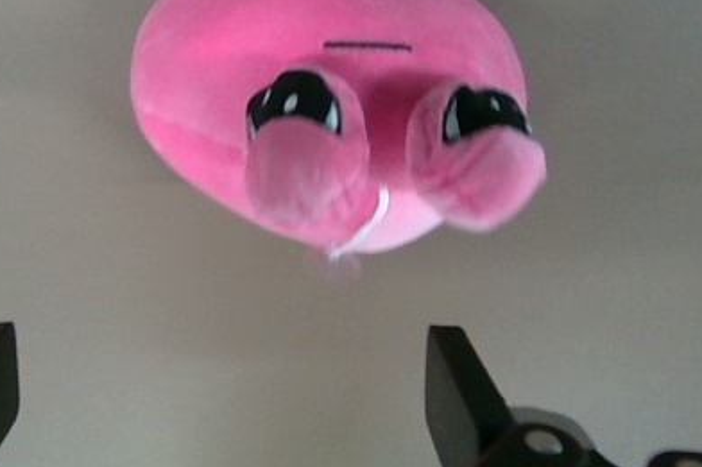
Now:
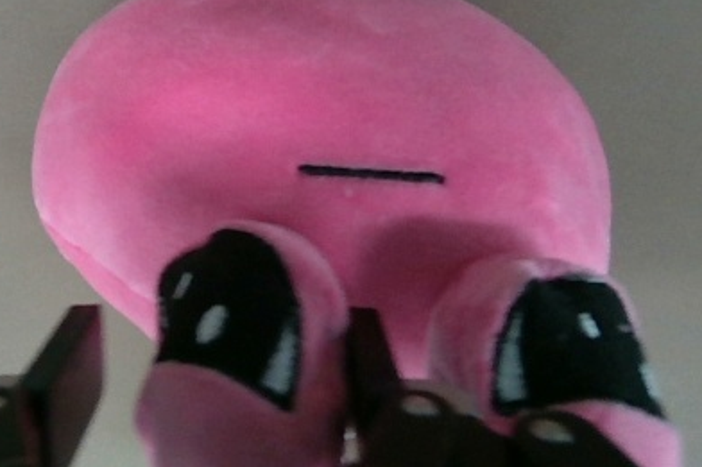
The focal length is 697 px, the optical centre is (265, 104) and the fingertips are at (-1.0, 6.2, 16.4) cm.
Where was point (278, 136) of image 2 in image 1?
[310, 27]
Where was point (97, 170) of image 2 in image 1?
[190, 64]
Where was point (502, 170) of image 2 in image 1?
[446, 45]
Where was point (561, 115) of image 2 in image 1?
[484, 23]
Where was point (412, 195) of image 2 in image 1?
[393, 56]
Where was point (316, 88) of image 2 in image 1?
out of view
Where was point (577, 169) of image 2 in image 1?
[496, 55]
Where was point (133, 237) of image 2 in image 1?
[218, 101]
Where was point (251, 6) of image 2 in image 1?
out of view
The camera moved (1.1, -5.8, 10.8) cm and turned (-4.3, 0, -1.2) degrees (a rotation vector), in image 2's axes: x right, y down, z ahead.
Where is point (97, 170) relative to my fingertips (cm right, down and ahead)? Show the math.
Match in image 1: (190, 64)
Lens distortion: small
Corrected for the turn = (190, 64) rotated by (4.3, 0, 1.2) degrees = (191, 10)
Disparity in y = 10 − 170 = -160 px
Pixels from centre = 10 − 104 = -94 px
Depth = (focal length × move down − pixels from centre × move ahead) / disparity = (697 × (-5.8) − (-94) × 10.8) / (-160) = (-4042.6 − (-1015.2)) / (-160) = -3027.4 / (-160) = 18.9 cm
Right of the camera = (x − centre x) × depth / focal length = (97 − 265) × 18.9 / 697 = -4.6 cm
Down from the camera = (y − centre y) × depth / focal length = (170 − 104) × 18.9 / 697 = 1.8 cm
From the fingertips = (right, down, depth) − fingertips = (-4.6, 1.8, 18.9) − (-1.0, 6.2, 16.4) = (-3.6, -4.4, 2.5) cm
Would closing now pinch that exact spot? no
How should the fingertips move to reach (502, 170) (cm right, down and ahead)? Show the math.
Match in image 1: (446, 45)
Lens distortion: small
Corrected for the turn = (446, 45) rotated by (4.3, 0, 1.2) degrees = (449, -4)
Disparity in y = -4 − 170 = -174 px
Pixels from centre = -4 − 104 = -108 px
Depth = (focal length × move down − pixels from centre × move ahead) / disparity = (697 × (-5.8) − (-108) × 10.8) / (-174) = (-4042.6 − (-1166.4)) / (-174) = -2876.2 / (-174) = 16.5 cm
Right of the camera = (x − centre x) × depth / focal length = (502 − 265) × 16.5 / 697 = 5.6 cm
Down from the camera = (y − centre y) × depth / focal length = (170 − 104) × 16.5 / 697 = 1.6 cm
From the fingertips = (right, down, depth) − fingertips = (5.6, 1.6, 16.5) − (-1.0, 6.2, 16.4) = (6.6, -4.6, 0.1) cm
Would closing now pinch that exact spot? no
